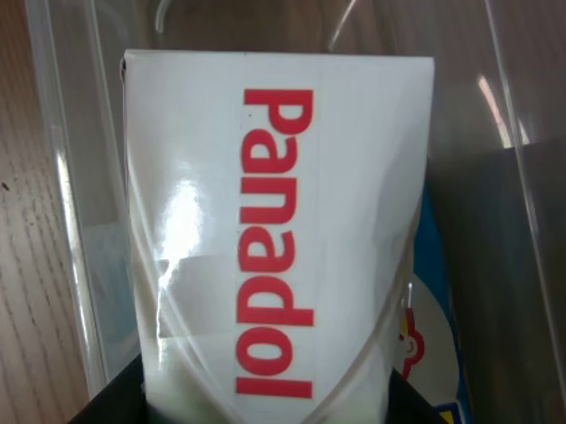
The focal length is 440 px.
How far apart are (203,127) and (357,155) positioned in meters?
0.025

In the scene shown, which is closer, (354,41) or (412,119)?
(412,119)

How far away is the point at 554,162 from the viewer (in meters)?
0.208

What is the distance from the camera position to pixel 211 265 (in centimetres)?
7.0

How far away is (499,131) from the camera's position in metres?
0.207

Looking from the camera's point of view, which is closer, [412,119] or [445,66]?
[412,119]

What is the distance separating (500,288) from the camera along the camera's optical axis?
0.203m

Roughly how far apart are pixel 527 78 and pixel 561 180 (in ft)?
0.162

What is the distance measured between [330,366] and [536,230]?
175 mm

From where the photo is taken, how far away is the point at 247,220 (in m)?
0.070

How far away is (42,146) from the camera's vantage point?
19.3 cm

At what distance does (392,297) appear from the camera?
0.071 meters

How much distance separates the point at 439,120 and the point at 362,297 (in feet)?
0.519

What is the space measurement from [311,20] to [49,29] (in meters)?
0.120

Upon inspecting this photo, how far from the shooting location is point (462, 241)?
203 mm

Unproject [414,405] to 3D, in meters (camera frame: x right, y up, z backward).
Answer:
(0.020, -0.030, -0.069)

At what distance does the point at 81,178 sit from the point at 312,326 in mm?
160

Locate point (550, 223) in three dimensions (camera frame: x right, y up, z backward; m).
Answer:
(0.123, -0.005, -0.207)

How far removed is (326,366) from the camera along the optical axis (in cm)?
7.0

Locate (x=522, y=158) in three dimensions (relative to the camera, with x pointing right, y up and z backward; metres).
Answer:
(0.110, 0.024, -0.207)
